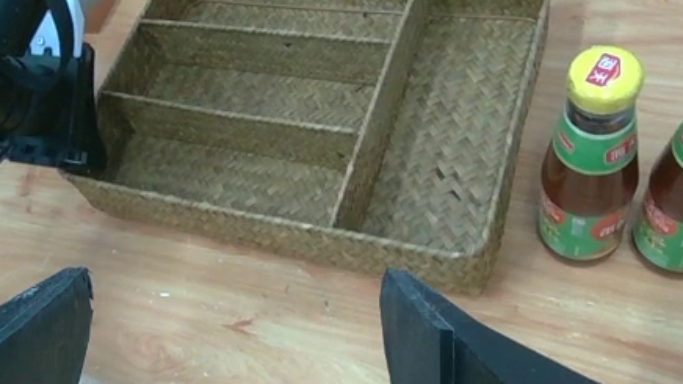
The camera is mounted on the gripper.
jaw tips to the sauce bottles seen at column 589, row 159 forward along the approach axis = 16 centimetres
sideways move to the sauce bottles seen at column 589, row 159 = right: 18 centimetres
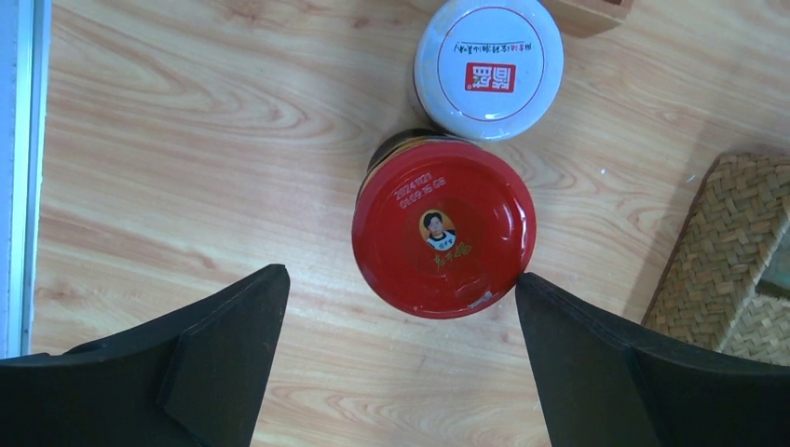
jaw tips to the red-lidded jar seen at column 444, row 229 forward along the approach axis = 1 centimetre
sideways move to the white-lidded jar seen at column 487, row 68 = right: 3 centimetres
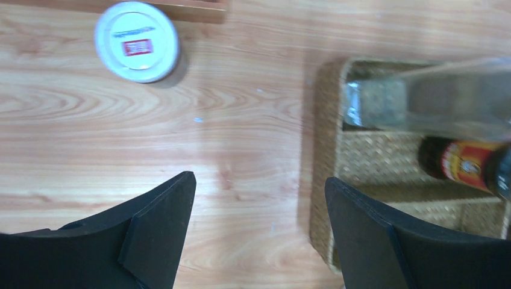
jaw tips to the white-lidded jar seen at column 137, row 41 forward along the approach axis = 11 centimetres
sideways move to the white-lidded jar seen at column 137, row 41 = left: 10 centimetres
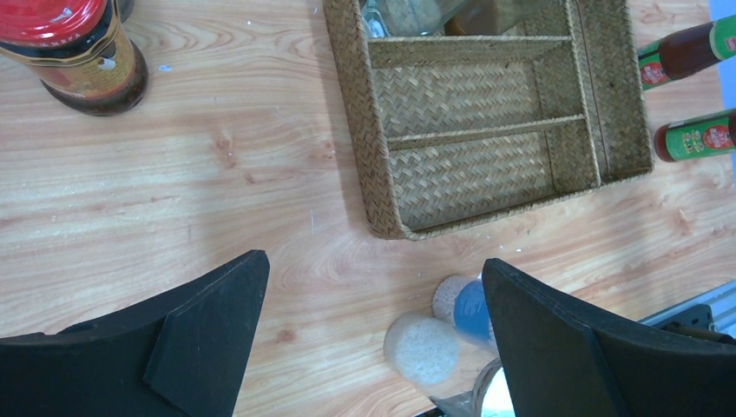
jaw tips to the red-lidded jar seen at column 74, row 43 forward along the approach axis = 9 centimetres
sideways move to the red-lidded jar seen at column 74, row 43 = left: 15 centimetres
